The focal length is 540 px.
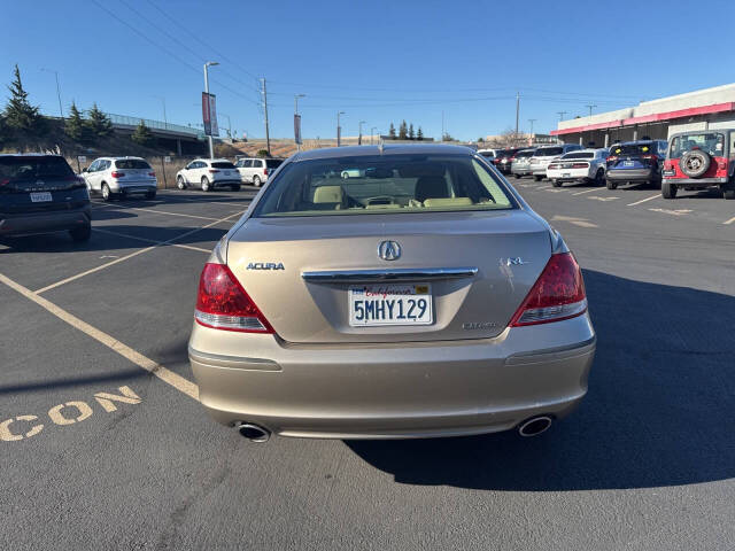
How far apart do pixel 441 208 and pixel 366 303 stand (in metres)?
0.89

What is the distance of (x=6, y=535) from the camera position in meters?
2.34

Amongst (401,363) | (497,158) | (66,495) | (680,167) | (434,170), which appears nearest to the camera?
(401,363)

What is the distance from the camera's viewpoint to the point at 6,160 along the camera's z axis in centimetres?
913

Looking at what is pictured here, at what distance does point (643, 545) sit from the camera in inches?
86.8

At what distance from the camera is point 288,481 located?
107 inches

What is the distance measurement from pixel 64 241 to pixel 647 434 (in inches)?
439

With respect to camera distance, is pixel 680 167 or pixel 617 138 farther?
pixel 617 138

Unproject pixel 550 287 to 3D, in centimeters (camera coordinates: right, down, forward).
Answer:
(79, 5, 232)

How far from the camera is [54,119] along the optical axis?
7575 centimetres

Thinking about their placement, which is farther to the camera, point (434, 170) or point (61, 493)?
point (434, 170)

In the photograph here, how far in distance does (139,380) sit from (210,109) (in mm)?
37339

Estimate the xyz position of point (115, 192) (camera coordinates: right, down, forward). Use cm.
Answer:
(-988, -326, 2114)

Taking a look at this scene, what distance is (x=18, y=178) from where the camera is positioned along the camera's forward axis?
9133 mm

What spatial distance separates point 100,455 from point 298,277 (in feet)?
5.50

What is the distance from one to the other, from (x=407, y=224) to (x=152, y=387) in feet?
7.88

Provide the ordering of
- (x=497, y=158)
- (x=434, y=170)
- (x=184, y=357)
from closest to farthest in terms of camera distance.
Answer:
(x=434, y=170)
(x=184, y=357)
(x=497, y=158)

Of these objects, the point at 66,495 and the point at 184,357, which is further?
the point at 184,357

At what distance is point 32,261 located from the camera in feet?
28.8

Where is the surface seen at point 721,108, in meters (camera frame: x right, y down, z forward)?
(22.84, -10.77, 34.75)

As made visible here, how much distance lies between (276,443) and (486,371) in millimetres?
1452

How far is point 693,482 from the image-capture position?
2602 mm

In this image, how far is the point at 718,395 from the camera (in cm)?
348
